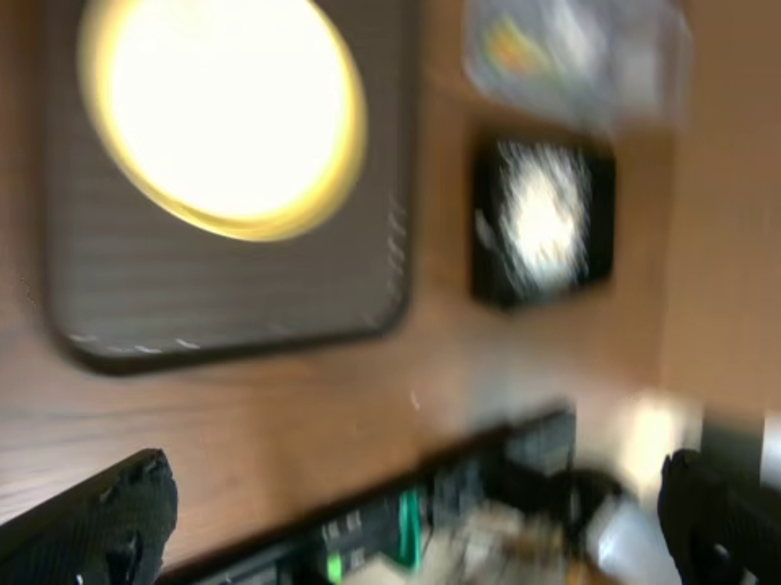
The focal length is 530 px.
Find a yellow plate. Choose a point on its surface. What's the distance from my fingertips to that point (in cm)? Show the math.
Where the fingertips would meet: pixel (406, 480), depth ≈ 9.5 cm
Yellow plate: pixel (222, 80), depth ≈ 36.6 cm
Ahead = object depth − fingertip depth = 36.6 − 9.5 = 27.1 cm
Right of the fingertips ≈ -13.1 cm
Down from the fingertips ≈ -18.3 cm
Straight-line distance = √(ahead² + right² + down²) = √(27.1² + (-13.1)² + (-18.3)²) = 35.2 cm
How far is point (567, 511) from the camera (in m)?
0.518
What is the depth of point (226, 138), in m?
0.372
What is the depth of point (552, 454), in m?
0.703
